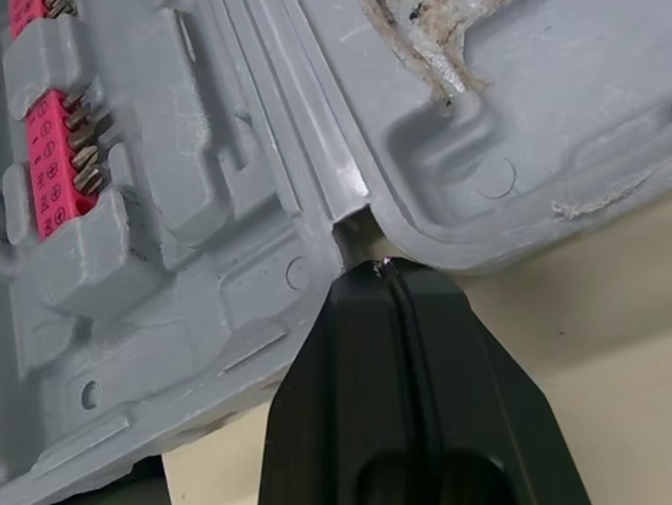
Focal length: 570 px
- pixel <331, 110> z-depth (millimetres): 114
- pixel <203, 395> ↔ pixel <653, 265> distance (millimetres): 89
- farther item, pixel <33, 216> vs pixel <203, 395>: pixel <33, 216>
